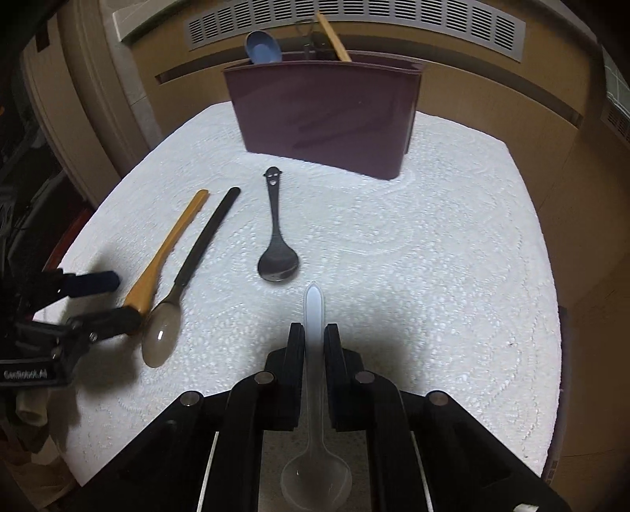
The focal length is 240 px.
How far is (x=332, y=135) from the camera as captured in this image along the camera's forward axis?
0.190m

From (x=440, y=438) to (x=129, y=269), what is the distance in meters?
0.242

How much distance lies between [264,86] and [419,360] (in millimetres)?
243

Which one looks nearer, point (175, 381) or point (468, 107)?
point (175, 381)

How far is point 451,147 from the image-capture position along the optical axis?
0.240 metres

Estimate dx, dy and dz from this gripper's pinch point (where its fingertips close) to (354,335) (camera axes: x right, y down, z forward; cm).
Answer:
(2.2, 0.2, 0.4)

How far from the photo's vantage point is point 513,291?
5.33 inches

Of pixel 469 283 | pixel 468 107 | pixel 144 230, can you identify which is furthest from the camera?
pixel 468 107

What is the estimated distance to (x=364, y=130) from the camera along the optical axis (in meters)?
0.172

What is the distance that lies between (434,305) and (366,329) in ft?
0.154

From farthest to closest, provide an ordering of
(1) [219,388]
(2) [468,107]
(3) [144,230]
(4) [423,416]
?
(2) [468,107]
(3) [144,230]
(1) [219,388]
(4) [423,416]

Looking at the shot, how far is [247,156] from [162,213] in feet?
0.366

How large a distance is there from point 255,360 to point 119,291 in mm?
145

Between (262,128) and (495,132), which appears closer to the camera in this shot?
(262,128)

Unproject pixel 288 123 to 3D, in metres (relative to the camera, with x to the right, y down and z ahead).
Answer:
(-0.024, -0.135, 0.197)

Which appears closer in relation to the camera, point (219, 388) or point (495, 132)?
point (219, 388)

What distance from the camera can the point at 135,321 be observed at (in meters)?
0.126

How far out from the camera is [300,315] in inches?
5.60

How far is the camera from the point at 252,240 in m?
0.177

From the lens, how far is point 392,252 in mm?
162

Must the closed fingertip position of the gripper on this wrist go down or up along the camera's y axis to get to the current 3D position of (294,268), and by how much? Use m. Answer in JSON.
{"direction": "up", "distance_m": 0.036}

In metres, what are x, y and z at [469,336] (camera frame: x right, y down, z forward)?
(0.096, 0.043, 0.124)

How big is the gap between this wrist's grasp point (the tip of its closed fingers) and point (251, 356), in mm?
40

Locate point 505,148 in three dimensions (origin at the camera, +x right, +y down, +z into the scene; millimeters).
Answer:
(293, -182, 251)

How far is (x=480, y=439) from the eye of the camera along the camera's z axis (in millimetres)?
42

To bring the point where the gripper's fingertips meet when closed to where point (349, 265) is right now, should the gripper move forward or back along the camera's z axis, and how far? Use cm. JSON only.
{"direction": "forward", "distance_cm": 3.0}

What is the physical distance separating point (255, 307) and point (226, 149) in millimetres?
220
